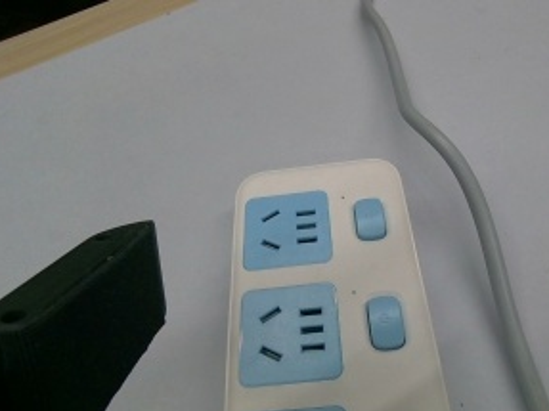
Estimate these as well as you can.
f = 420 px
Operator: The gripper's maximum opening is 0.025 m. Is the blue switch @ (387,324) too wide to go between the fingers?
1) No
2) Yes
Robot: 1)
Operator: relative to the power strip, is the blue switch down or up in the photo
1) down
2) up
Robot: 2)
